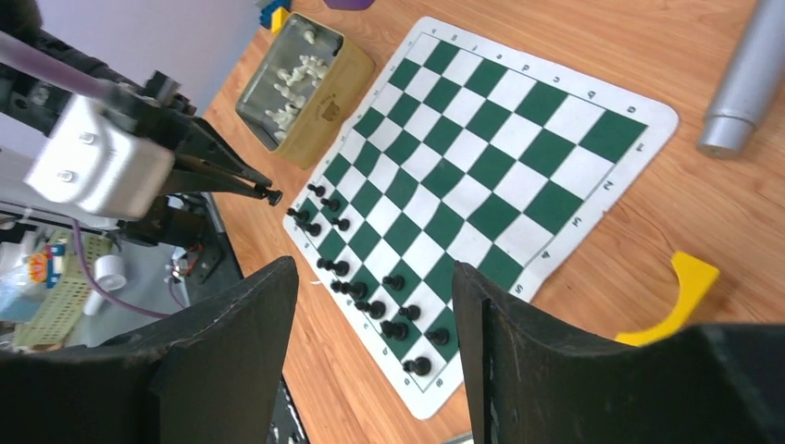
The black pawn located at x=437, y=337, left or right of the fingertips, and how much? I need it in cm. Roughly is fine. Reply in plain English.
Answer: My estimate is 5cm right.
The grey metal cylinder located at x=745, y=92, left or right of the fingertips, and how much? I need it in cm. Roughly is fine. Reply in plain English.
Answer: My estimate is 24cm right.
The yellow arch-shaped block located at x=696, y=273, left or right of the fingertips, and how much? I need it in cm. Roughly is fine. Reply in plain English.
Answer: My estimate is 20cm right.
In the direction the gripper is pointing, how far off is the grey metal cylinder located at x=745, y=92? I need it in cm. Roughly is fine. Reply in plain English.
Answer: Estimated 15cm.
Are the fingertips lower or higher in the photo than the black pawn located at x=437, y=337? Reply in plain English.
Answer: In the photo, the fingertips appear higher than the black pawn located at x=437, y=337.
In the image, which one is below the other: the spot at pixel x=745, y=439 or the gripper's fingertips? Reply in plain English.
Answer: In the image, the spot at pixel x=745, y=439 is below the gripper's fingertips.
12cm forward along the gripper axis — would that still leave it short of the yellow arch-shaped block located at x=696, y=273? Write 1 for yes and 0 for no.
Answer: 0
